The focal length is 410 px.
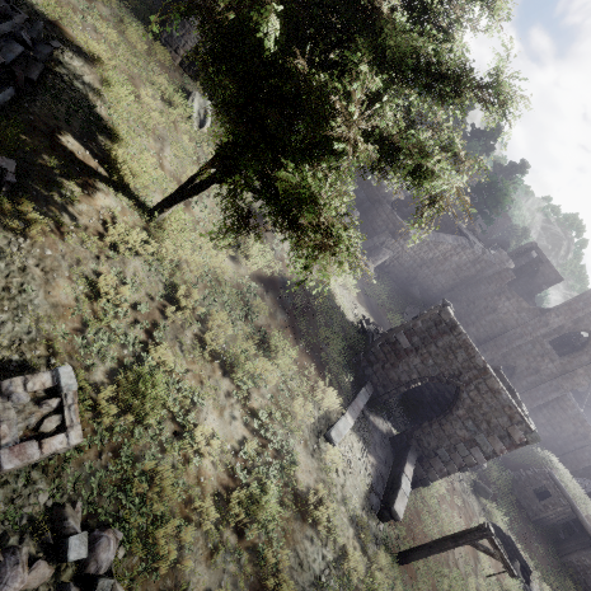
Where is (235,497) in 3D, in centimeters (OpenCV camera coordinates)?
(-147, 480, 995)

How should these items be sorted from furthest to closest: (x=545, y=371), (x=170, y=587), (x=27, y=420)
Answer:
(x=545, y=371), (x=170, y=587), (x=27, y=420)

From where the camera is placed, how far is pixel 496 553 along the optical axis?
1376 cm

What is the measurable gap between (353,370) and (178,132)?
42.2 ft

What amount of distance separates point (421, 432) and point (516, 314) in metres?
21.8

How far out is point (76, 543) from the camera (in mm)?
6349

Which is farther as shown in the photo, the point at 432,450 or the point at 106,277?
the point at 432,450

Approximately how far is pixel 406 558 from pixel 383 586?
310 cm

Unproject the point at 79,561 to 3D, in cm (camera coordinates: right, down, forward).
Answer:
(-349, 424, 651)

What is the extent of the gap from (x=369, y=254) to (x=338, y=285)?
346 inches

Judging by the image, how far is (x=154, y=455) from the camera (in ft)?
28.0

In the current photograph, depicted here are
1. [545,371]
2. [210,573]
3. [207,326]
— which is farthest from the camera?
[545,371]

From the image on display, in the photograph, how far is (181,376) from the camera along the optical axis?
33.4 ft

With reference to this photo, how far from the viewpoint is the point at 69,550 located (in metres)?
6.19

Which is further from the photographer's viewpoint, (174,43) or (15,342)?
(174,43)

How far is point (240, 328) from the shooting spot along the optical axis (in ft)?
43.8

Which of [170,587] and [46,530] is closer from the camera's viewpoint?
[46,530]

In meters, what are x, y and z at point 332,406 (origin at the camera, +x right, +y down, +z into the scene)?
(1.19, 3.74, 14.39)

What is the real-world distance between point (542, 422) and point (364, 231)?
69.3 feet

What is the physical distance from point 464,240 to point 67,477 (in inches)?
1267

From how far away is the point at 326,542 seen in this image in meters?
11.4

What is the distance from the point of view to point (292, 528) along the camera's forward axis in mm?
10813

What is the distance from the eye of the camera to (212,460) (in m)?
9.98
